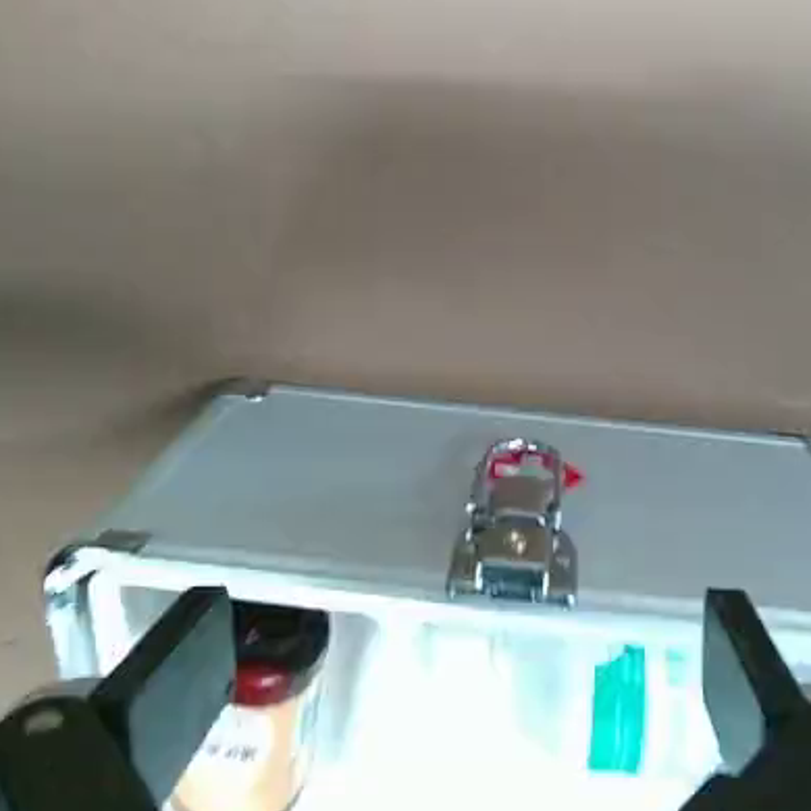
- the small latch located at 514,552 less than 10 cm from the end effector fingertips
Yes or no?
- Yes
